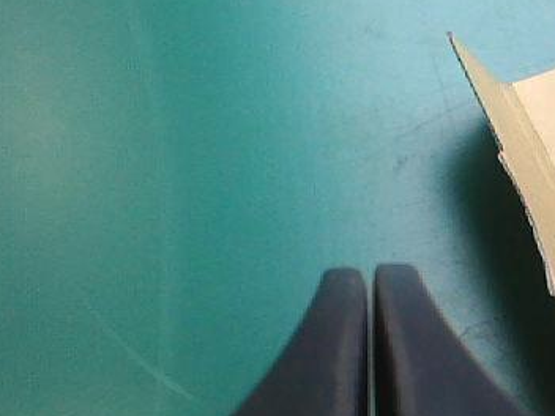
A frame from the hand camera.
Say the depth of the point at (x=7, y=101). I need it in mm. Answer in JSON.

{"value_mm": 440}

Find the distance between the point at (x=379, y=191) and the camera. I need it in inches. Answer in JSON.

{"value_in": 15.6}

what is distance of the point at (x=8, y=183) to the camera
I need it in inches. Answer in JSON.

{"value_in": 16.7}

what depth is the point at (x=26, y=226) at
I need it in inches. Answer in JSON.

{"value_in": 16.4}

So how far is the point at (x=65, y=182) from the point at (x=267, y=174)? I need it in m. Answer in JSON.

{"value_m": 0.105}

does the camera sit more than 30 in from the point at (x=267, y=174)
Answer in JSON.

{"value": false}

